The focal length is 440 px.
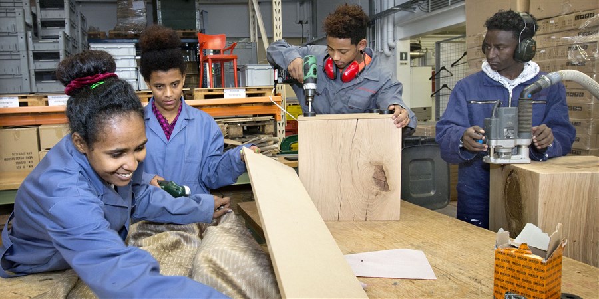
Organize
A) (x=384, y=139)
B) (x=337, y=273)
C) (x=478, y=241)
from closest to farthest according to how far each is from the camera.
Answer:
(x=337, y=273) → (x=478, y=241) → (x=384, y=139)

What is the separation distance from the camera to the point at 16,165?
123 inches

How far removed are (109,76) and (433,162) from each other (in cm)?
186

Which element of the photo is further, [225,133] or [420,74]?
[420,74]

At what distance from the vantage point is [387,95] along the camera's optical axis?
2197mm

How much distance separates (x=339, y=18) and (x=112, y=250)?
161 cm

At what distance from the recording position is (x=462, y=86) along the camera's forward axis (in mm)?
1995

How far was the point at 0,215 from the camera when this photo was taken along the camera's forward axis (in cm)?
296

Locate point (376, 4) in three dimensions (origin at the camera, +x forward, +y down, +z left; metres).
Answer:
(7.38, -2.44, -1.29)

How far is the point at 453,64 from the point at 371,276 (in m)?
6.37

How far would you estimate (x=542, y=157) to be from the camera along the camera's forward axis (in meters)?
1.70

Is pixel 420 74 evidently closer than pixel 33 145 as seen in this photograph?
No

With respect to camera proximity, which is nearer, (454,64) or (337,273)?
(337,273)

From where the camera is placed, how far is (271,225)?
3.19 ft

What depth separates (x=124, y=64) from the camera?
4.41 m

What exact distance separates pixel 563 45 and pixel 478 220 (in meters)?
1.69

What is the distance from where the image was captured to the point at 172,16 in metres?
7.77

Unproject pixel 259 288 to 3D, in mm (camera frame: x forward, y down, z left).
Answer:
(1046, 331, 96)

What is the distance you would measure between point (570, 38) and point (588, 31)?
115 mm

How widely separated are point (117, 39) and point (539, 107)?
19.5 ft

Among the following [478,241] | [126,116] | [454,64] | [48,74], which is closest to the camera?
[126,116]

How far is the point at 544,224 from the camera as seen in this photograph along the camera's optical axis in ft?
4.49

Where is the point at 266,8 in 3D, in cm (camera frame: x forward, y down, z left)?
(1083, -346, 81)
